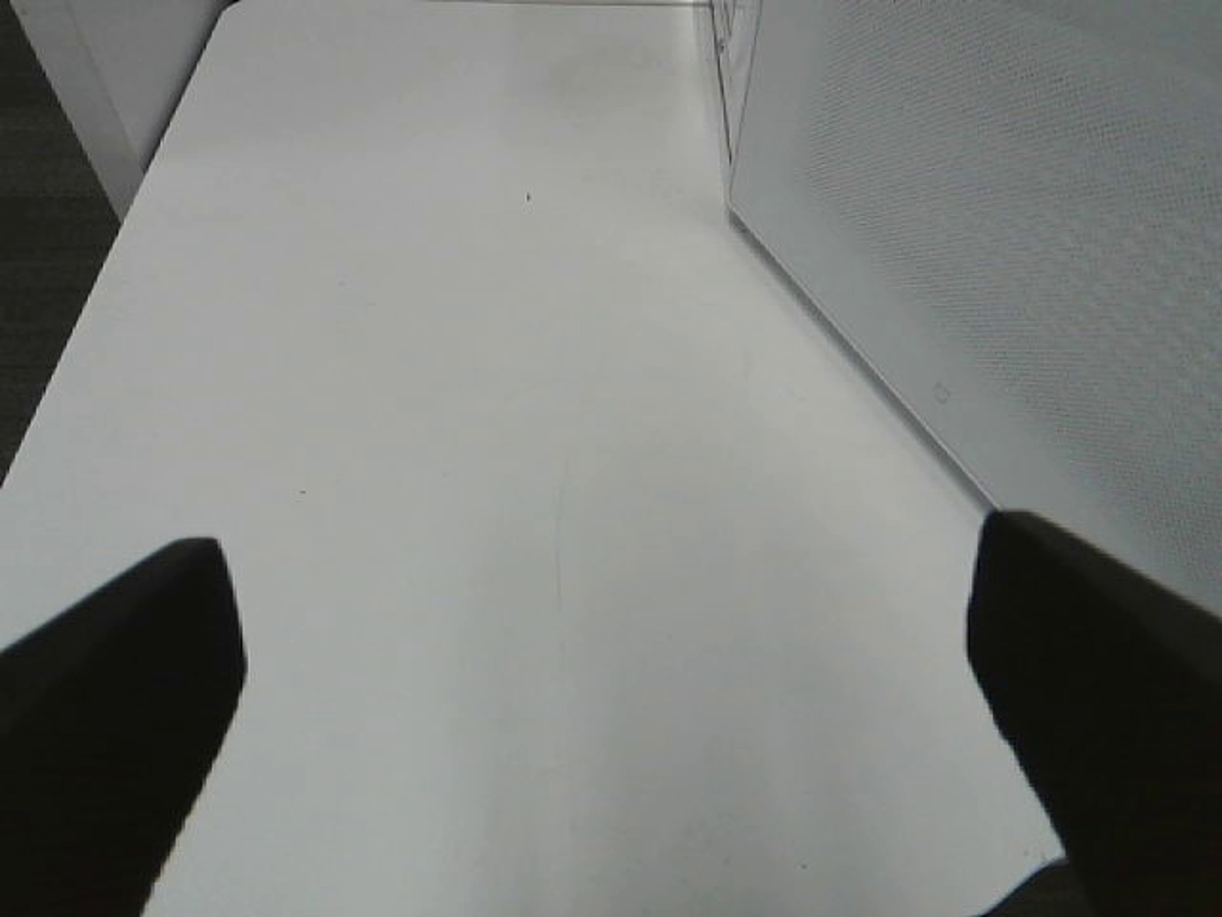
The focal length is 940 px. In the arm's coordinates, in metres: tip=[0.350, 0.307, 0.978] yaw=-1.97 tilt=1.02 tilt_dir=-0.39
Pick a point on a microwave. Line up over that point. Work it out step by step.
Microwave: at (991, 249)
Where the gripper would land: below the picture
Error right in the picture ≈ 0.150 m
Error up in the picture ≈ 0.227 m
Picture right, in the arm's axes = (cos(yaw), sin(yaw)) = (cos(-1.97), sin(-1.97)) = (-0.389, -0.921)
Picture up, in the arm's axes = (-sin(yaw), cos(yaw)) = (0.921, -0.389)
Move = error right × picture right + error up × picture up = 0.150 × (-0.389, -0.921) + 0.227 × (0.921, -0.389) = (0.151, -0.226) m
New position = tip + move = (0.350, 0.307) + (0.151, -0.226) = (0.501, 0.081) m
Length of the move = √(0.151² + (-0.226)²) = 0.272 m
Lined up before moving (within 0.02 m)? 0.272 ≥ 0.02, so no
